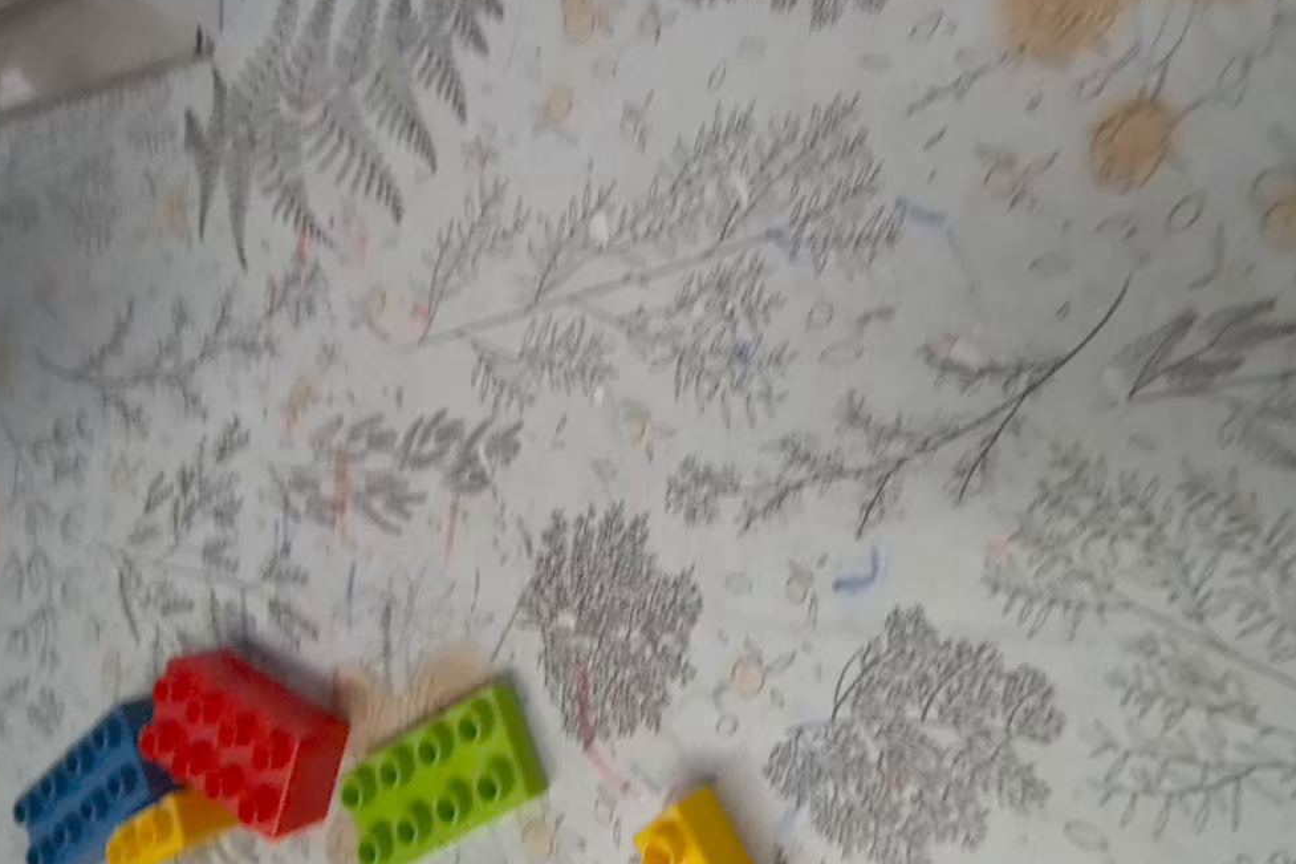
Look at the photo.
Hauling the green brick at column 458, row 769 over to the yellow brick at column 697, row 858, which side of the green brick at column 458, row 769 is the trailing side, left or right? Left.
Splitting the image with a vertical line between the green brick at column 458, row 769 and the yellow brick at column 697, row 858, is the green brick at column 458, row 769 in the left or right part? Left.
